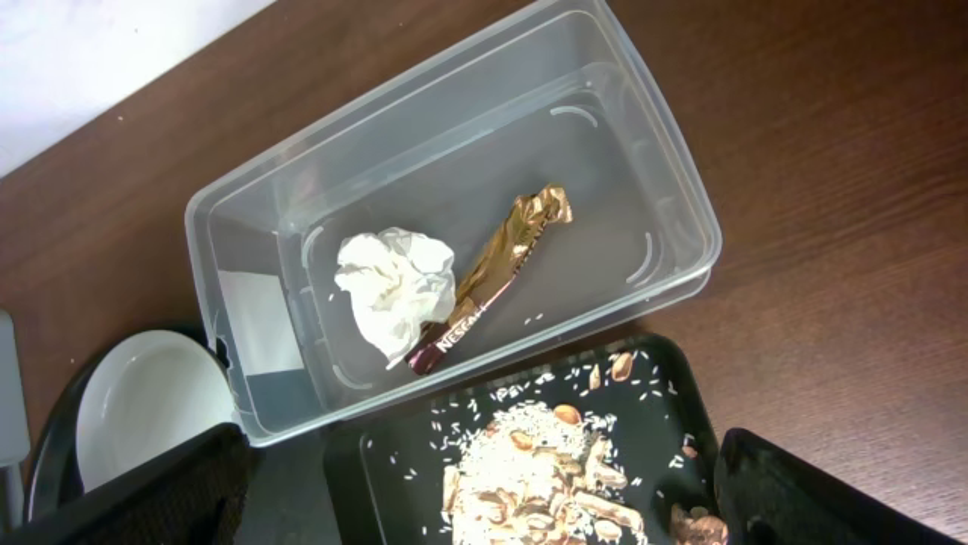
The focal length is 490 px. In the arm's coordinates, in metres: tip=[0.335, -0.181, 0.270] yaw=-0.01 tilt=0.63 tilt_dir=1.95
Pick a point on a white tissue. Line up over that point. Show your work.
White tissue: pixel (395, 274)
Going straight down, the gripper lands at: (581, 373)
Gap right in the picture ~ -0.127 m
Gap up in the picture ~ 0.071 m
Picture right, in the arm's axes = (cos(yaw), sin(yaw)) = (cos(-0.01), sin(-0.01)) = (1.000, -0.010)
Picture up, in the arm's axes = (-sin(yaw), cos(yaw)) = (0.010, 1.000)
Move = gap right * picture right + gap up * picture up = -0.127 * (1.000, -0.010) + 0.071 * (0.010, 1.000) = (-0.126, 0.072) m
New position = tip + move = (0.335, -0.181) + (-0.126, 0.072) = (0.209, -0.109) m
Distance to move = sqrt((-0.126)**2 + 0.072**2) = 0.145 m
Lined up already (within 0.02 m)? 0.145 >= 0.02, so no
